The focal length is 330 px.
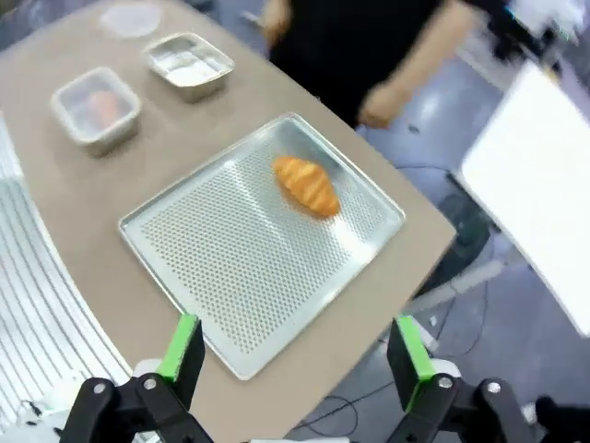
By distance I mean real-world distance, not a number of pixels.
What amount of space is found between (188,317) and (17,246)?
692 millimetres

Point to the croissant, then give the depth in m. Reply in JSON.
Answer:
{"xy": [308, 185], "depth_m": 0.539}

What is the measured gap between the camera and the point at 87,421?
6.6cm

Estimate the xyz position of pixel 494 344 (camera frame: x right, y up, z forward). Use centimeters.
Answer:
(107.6, -63.1, 150.6)

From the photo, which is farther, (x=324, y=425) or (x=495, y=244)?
(x=495, y=244)

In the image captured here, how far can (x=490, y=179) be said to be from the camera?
724 millimetres

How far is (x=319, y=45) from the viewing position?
726 millimetres

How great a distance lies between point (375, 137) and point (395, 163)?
0.674ft

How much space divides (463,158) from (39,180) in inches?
91.14

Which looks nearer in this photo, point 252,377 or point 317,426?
point 252,377

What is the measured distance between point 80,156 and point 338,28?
0.607 m

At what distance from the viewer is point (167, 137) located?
57.5cm

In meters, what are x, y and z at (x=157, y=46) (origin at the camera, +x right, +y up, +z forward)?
(-0.307, 0.401, 0.617)

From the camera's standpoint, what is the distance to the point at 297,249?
532 millimetres

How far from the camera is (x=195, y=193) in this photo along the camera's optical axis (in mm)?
537

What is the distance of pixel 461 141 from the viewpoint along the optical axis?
2156 millimetres

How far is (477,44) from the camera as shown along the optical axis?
306.7 centimetres

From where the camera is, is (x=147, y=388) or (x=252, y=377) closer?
(x=147, y=388)
